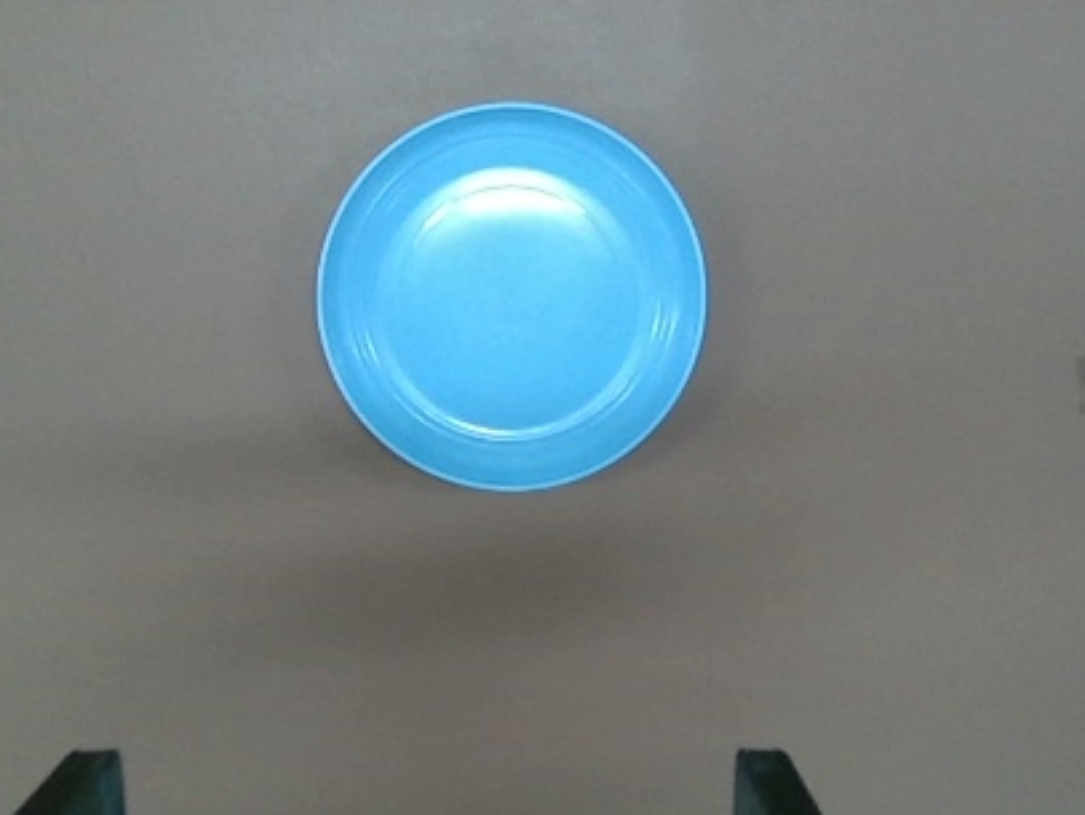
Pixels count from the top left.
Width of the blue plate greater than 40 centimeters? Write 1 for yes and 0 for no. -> 0
